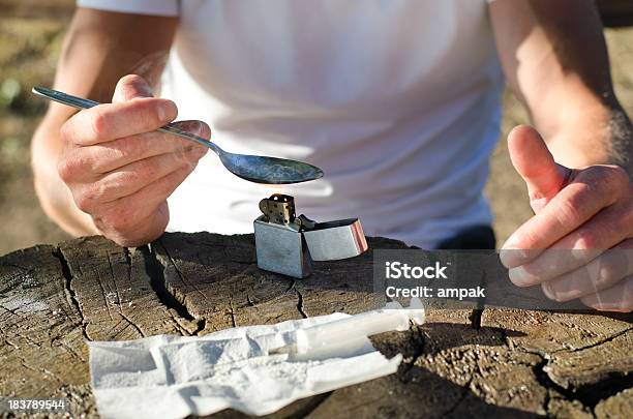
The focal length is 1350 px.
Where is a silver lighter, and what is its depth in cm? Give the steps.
Location: (301, 238)
Edges: (254, 233), (366, 245)
Span in pixels = √((366 - 254)² + (245 - 233)²) = 113 px
True span ≈ 7.3 cm
Distance = focal length · true span / span in pixels = 1350 · 7.3 / 113 = 87.2 cm
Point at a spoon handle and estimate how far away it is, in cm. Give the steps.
Location: (92, 103)
Edges: (34, 89), (220, 149)
Span in pixels = √((220 - 34)² + (149 - 89)²) = 195 px
True span ≈ 12.8 cm
Distance = focal length · true span / span in pixels = 1350 · 12.8 / 195 = 88.6 cm
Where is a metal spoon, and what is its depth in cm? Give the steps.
Location: (229, 159)
Edges: (34, 89), (318, 178)
Span in pixels = √((318 - 34)² + (178 - 89)²) = 298 px
True span ≈ 19.4 cm
Distance = focal length · true span / span in pixels = 1350 · 19.4 / 298 = 87.9 cm
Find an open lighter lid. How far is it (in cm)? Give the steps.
Location: (335, 240)
Edges: (306, 243), (364, 236)
Span in pixels = √((364 - 306)² + (243 - 236)²) = 58 px
True span ≈ 3.8 cm
Distance = focal length · true span / span in pixels = 1350 · 3.8 / 58 = 88.4 cm
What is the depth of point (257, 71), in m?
1.132
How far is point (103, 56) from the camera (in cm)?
107.1
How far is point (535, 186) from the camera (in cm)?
83.8
